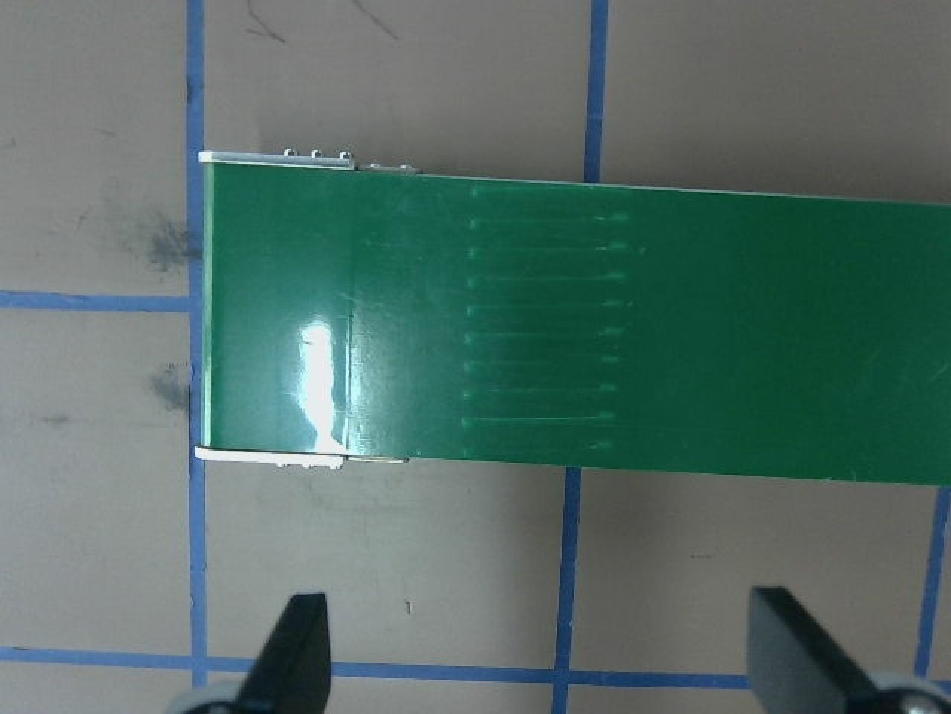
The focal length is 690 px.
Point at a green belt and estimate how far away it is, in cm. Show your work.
Location: (624, 341)
Edges: (570, 464), (584, 185)
Size in the image = √((584 − 570)² + (464 − 185)²) = 279 px
Physical size ≈ 14.6 cm
Depth = focal length × physical size / size in the image = 690 × 14.6 / 279 = 36.1 cm
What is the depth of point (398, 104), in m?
0.416
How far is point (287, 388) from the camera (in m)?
0.363
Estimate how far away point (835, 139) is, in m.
0.419
